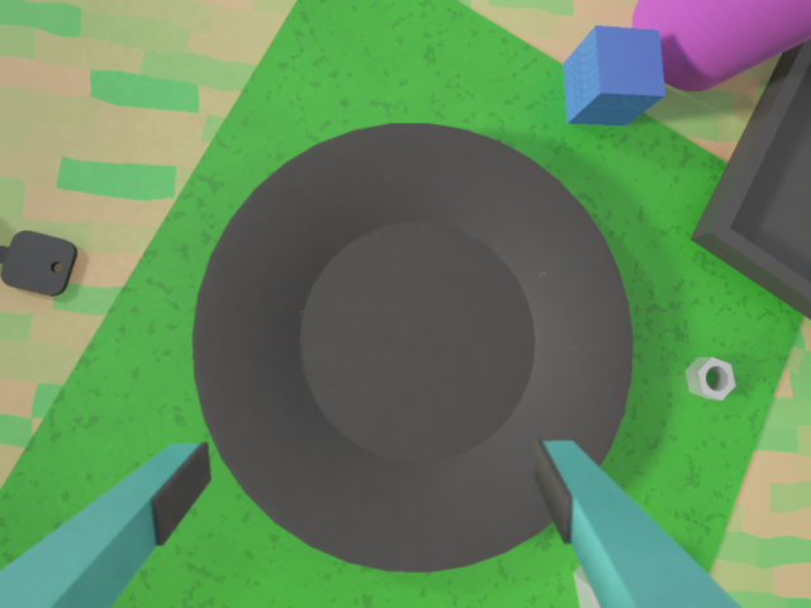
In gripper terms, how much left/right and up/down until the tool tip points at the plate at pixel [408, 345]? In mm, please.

8 mm to the right, 2 mm up

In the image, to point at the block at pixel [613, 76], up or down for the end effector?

Up

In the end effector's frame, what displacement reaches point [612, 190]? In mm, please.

97 mm to the right, 62 mm up, 132 mm forward

